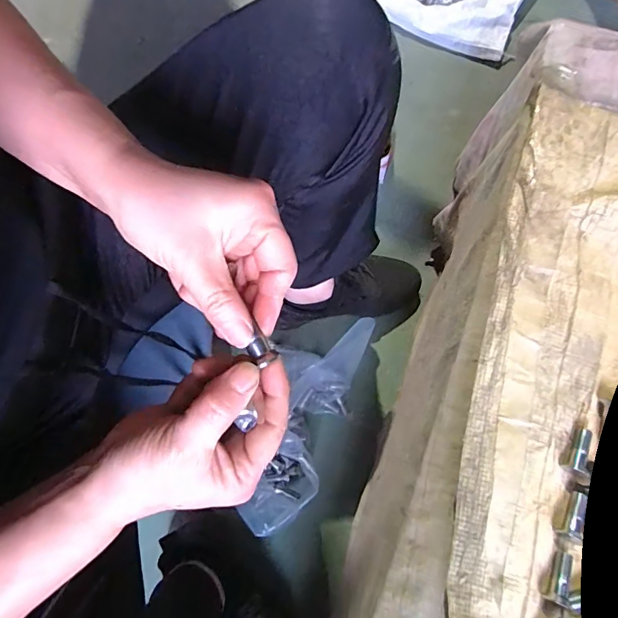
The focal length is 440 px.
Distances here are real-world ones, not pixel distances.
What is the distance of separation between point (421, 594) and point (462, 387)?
0.159 m

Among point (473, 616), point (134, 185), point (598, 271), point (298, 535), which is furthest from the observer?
point (298, 535)

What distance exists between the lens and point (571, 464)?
1.098ft

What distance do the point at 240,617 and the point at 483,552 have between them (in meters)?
0.315

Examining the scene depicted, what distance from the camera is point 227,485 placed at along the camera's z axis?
0.232m

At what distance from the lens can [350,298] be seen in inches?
24.29

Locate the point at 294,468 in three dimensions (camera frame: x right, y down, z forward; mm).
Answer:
(-20, 221, 606)

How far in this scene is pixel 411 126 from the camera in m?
0.824

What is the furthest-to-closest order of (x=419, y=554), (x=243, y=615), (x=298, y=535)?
(x=298, y=535) → (x=243, y=615) → (x=419, y=554)

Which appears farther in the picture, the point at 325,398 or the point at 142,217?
the point at 325,398

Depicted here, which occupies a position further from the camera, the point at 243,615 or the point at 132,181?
the point at 243,615

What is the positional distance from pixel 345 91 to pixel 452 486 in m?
0.307

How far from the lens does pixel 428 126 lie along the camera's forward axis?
814 mm

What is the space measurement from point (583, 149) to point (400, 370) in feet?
1.206

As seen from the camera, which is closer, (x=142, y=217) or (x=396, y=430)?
(x=142, y=217)

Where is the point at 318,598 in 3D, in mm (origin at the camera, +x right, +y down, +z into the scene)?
(12, 371, 560)

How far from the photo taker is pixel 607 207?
0.364m

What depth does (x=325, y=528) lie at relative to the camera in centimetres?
60.9

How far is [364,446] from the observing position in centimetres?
64.1

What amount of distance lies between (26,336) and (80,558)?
14.0 centimetres

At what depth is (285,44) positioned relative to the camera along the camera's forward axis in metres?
0.306

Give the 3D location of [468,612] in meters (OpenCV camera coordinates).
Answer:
(0.108, 0.207, 0.298)

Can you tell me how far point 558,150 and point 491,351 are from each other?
0.194 meters
